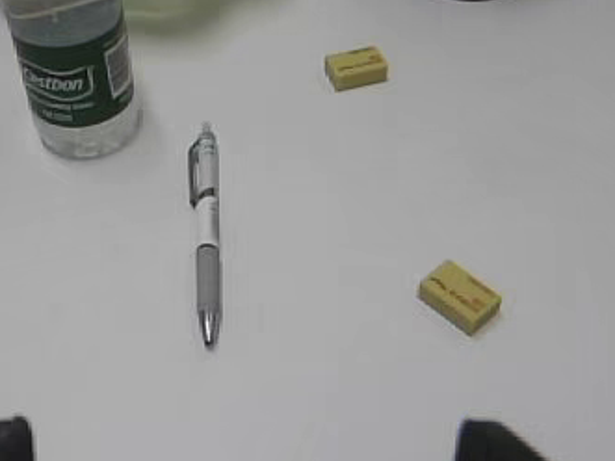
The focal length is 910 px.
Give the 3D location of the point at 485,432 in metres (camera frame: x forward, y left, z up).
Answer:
(0.114, -0.022, -0.025)

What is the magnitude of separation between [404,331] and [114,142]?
19.1cm

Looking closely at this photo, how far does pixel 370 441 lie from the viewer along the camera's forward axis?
0.39 m

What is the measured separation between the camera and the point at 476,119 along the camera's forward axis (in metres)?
0.53

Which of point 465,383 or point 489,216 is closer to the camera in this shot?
point 465,383

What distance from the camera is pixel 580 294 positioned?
0.45 meters

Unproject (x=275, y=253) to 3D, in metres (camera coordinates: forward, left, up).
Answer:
(0.459, 0.016, -0.012)

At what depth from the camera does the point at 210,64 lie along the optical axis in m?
0.56

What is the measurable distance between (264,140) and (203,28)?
0.363 ft

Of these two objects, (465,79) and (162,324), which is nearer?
(162,324)

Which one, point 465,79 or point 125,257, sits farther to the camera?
point 465,79

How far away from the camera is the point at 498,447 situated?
109mm

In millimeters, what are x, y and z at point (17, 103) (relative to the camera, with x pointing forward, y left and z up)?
(528, 171, 75)

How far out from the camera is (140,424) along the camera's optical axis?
392 mm

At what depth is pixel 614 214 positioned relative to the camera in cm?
48.5

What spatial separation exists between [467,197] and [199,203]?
0.460 feet

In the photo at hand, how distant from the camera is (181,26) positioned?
581mm

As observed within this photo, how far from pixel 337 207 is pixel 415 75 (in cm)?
11.9

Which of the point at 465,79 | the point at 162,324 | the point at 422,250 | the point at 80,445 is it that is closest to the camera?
the point at 80,445

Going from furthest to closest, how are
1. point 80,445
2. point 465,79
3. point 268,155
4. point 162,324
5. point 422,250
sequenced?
point 465,79
point 268,155
point 422,250
point 162,324
point 80,445

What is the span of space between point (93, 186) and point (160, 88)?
87 mm

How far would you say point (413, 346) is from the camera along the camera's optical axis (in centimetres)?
42.6

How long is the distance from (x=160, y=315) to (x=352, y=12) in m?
0.26
